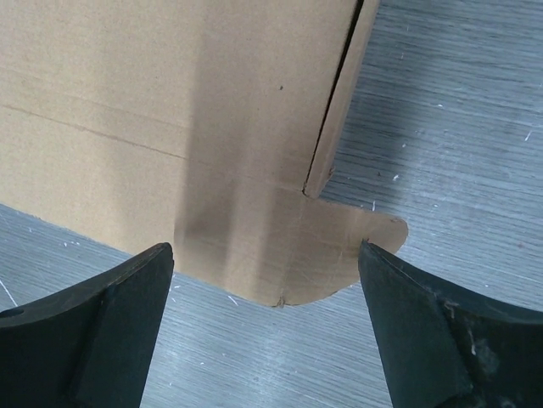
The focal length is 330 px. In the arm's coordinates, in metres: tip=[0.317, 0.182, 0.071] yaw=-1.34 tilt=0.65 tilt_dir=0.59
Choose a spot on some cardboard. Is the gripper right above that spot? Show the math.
Cardboard: pixel (168, 121)
Where the gripper would land: (262, 247)
Error right in the image ≈ -0.039 m
Error up in the image ≈ 0.055 m
Image right, in the arm's axes = (cos(yaw), sin(yaw)) = (cos(-1.34), sin(-1.34)) = (0.229, -0.973)
Image up, in the arm's axes = (-sin(yaw), cos(yaw)) = (0.973, 0.229)
Move = error right * image right + error up * image up = -0.039 * (0.229, -0.973) + 0.055 * (0.973, 0.229) = (0.045, 0.051) m
Target = tip + move = (0.317, 0.182) + (0.045, 0.051) = (0.362, 0.233) m
Length of the move = sqrt(0.045^2 + 0.051^2) = 0.068 m
Lined up (within 0.02 m)? 0.068 >= 0.02, so no
